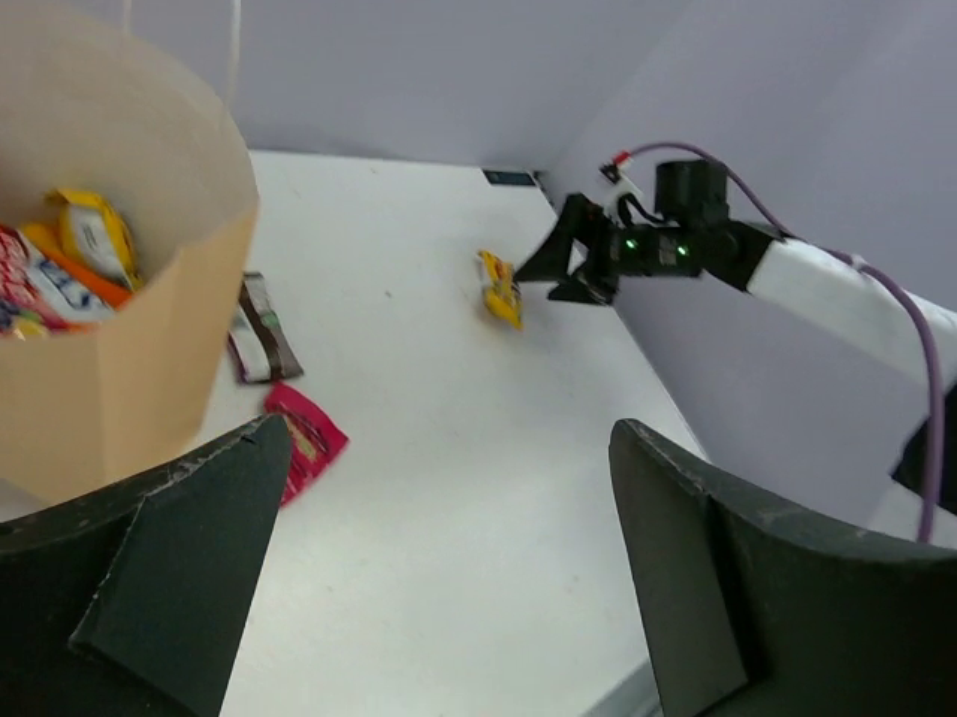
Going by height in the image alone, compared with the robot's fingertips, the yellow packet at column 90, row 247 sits higher.
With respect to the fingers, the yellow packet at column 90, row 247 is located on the left.
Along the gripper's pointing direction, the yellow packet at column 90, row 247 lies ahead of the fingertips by 0.20 m.
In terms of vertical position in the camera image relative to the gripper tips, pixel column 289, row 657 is further down.
